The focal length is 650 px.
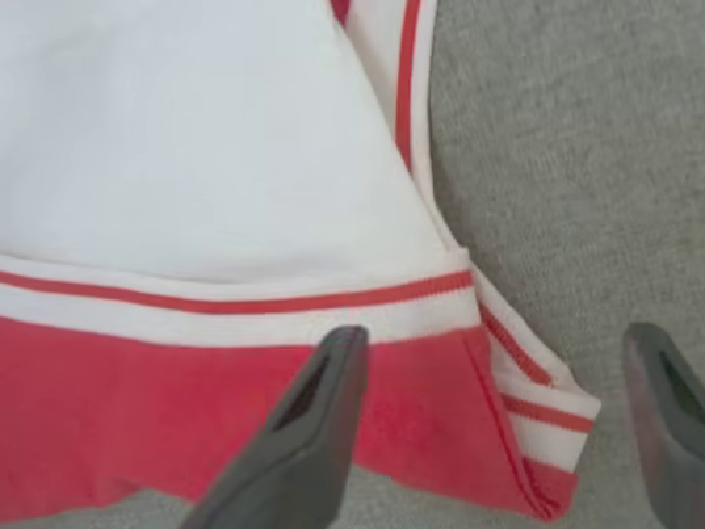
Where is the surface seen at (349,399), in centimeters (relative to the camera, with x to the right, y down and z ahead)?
(0.0, 2.0, 9.9)

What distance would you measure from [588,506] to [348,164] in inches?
3.71

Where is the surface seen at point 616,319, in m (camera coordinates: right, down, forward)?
(0.057, 0.012, 0.133)

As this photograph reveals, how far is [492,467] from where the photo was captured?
0.439 feet

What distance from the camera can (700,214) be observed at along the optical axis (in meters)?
0.12

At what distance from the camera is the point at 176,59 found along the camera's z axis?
17.0 centimetres

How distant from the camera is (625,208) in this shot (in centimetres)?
13.1

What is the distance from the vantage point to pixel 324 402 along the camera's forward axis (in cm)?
9.3

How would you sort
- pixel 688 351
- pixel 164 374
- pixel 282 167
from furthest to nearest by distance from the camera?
pixel 164 374
pixel 282 167
pixel 688 351

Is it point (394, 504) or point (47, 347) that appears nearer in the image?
point (394, 504)

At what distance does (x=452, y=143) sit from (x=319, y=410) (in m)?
0.08

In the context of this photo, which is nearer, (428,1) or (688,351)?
(688,351)

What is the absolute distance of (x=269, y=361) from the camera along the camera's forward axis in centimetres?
15.6

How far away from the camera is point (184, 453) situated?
172 mm

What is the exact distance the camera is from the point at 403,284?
0.14 m

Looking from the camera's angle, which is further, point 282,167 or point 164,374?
point 164,374

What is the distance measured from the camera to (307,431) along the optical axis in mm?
89

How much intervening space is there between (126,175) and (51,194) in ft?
0.08

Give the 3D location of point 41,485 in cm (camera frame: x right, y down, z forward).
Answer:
(-8.4, 6.1, 20.2)

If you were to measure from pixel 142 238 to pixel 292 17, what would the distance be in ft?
0.21

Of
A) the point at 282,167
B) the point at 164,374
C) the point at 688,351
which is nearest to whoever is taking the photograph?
the point at 688,351

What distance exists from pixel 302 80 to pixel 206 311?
2.29 inches

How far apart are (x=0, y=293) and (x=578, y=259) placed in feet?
0.48
